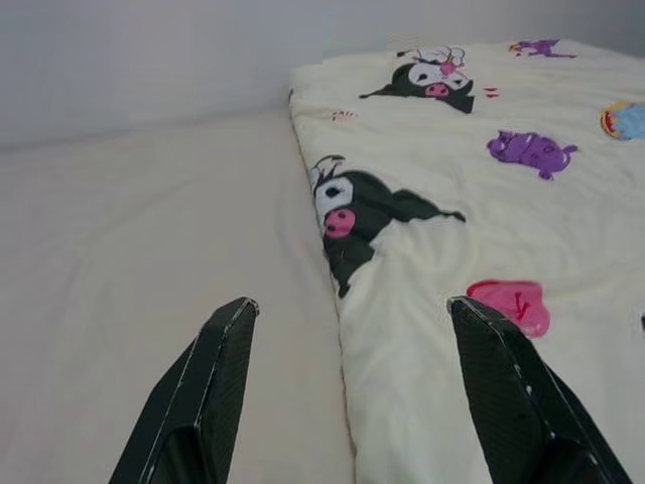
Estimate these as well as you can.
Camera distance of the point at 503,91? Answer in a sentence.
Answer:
By my estimate, the point at 503,91 is 745 mm from the camera.
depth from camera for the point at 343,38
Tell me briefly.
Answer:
The point at 343,38 is at a depth of 869 mm.
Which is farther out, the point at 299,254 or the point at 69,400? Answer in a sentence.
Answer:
Of the point at 299,254 and the point at 69,400, the more remote from the camera is the point at 299,254.
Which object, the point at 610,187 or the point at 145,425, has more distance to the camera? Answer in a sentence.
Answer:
From the camera's viewpoint, the farther of the point at 610,187 and the point at 145,425 is the point at 610,187.
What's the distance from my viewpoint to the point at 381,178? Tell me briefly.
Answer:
The depth of the point at 381,178 is 548 mm.
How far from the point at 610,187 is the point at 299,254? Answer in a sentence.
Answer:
The vector from the point at 299,254 to the point at 610,187 has a length of 396 mm.
